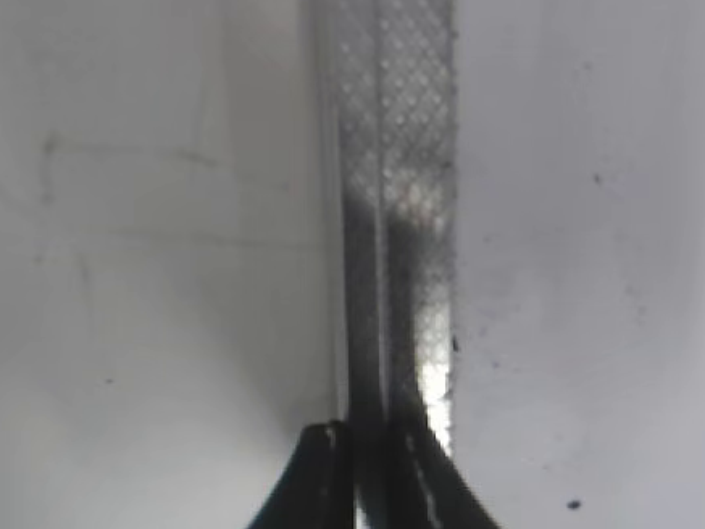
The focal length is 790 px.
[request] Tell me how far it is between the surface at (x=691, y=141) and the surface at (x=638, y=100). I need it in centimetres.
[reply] 1.1
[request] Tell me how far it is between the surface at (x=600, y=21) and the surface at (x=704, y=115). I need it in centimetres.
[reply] 2.2
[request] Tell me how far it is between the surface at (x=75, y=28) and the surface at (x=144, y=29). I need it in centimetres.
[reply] 0.9
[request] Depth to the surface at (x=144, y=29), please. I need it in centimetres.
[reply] 10.4
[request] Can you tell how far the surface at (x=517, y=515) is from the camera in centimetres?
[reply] 13.3
